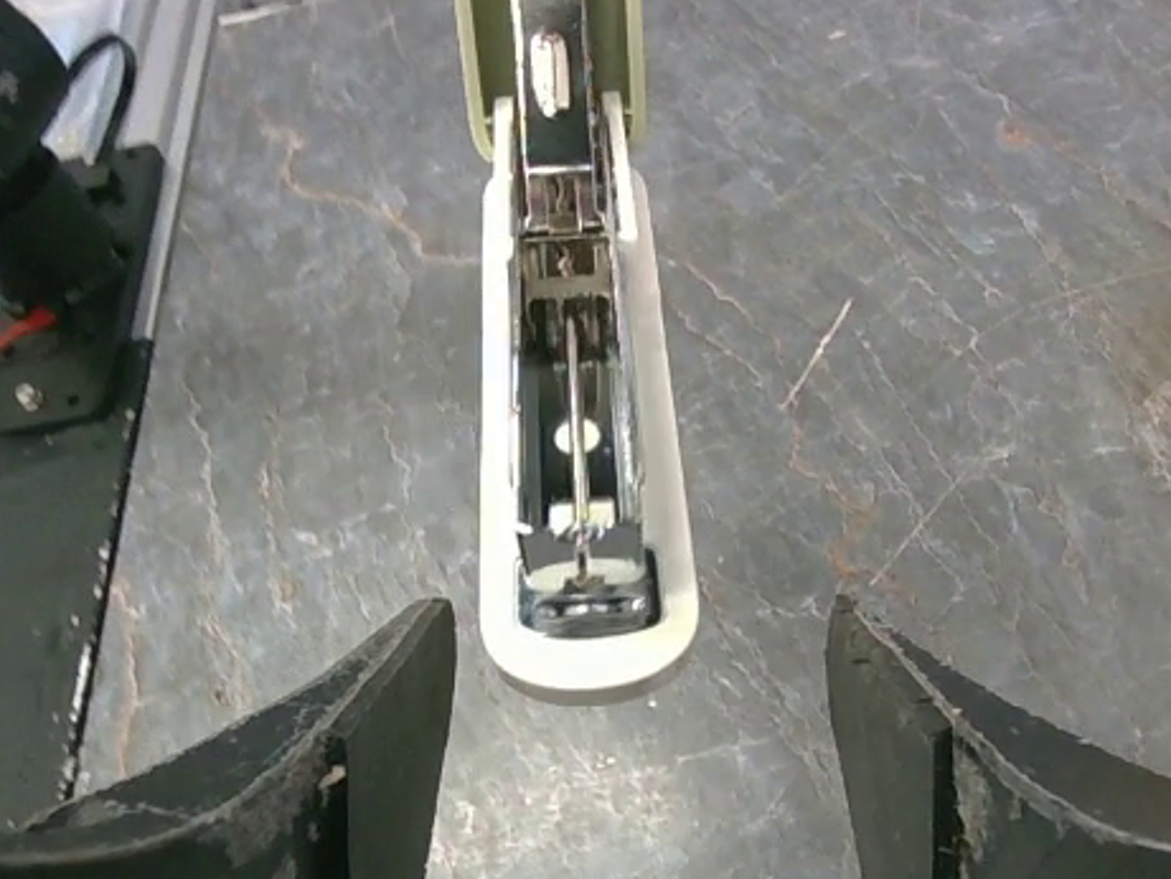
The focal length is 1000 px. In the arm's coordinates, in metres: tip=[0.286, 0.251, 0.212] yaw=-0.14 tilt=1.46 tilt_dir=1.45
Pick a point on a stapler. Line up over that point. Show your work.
Stapler: at (588, 577)
Spot straight below the gripper: (638, 626)
Gap right in the image ≈ -0.005 m
Gap up in the image ≈ -0.003 m
Image right, in the arm's axes = (cos(yaw), sin(yaw)) = (cos(-0.14), sin(-0.14)) = (0.990, -0.140)
Image up, in the arm's axes = (-sin(yaw), cos(yaw)) = (0.140, 0.990)
Move = gap right × image right + gap up × image up = -0.005 × (0.990, -0.140) + (-0.003) × (0.140, 0.990) = (-0.005, -0.002) m
Goal = tip + move = (0.286, 0.251) + (-0.005, -0.002) = (0.281, 0.249) m
Length of the move = √((-0.005)² + (-0.002)²) = 0.005 m
Lined up already (within 0.02 m)? 0.005 < 0.02, so yes
